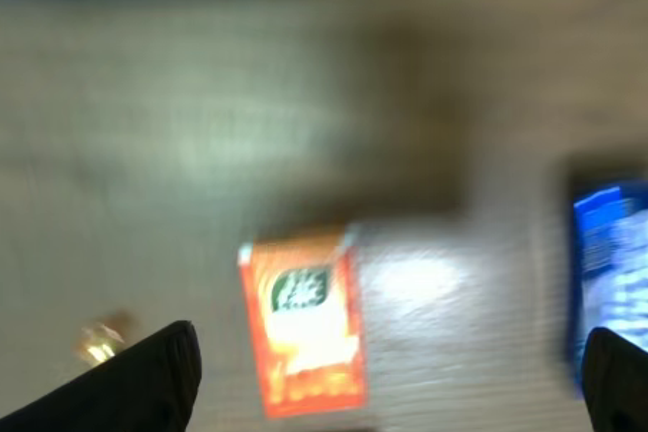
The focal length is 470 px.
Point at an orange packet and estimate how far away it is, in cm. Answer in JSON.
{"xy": [303, 319], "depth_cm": 17.0}
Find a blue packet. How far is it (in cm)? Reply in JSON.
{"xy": [642, 282], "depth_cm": 15.5}
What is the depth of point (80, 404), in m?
0.067
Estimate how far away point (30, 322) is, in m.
0.164
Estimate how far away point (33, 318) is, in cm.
16.4
